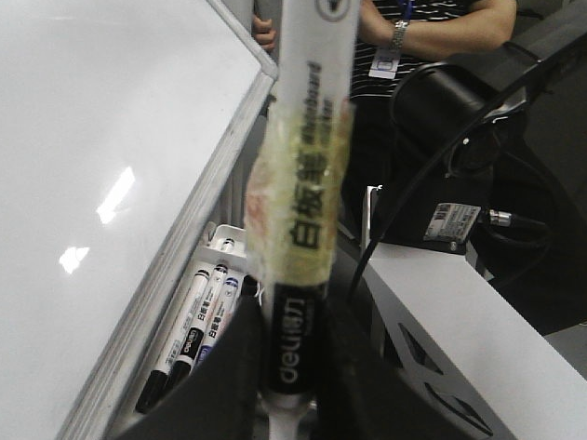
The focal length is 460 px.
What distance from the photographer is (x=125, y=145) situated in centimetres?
28.3

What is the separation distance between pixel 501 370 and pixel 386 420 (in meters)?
0.41

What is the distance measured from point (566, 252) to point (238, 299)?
2.304 feet

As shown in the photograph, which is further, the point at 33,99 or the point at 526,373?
the point at 526,373

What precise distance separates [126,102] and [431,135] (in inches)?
9.00

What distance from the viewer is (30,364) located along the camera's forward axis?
200 millimetres

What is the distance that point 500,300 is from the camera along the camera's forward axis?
1.428 ft

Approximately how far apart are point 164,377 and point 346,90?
0.34 meters

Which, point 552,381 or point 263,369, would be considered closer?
point 263,369

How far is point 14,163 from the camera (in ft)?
0.74

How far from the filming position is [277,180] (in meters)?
0.10

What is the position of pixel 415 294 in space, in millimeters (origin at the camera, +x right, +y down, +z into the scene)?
(113, 69, 428)

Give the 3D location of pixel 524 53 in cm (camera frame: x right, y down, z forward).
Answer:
(17.7, -12.8, 35.2)

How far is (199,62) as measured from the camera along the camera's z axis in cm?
37.7

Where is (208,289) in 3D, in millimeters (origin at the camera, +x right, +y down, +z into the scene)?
(-81, 67, 444)

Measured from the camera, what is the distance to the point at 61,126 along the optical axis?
254mm

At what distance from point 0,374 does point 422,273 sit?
343mm

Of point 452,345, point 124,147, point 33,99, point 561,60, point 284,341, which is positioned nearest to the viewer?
point 284,341

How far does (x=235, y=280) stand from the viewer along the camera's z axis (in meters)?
0.46

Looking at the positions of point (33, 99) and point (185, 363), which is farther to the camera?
point (185, 363)

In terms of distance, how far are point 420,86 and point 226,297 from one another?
25.7 centimetres

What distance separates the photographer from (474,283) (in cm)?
43.7

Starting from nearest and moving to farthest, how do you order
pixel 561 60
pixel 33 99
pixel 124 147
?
pixel 33 99
pixel 124 147
pixel 561 60
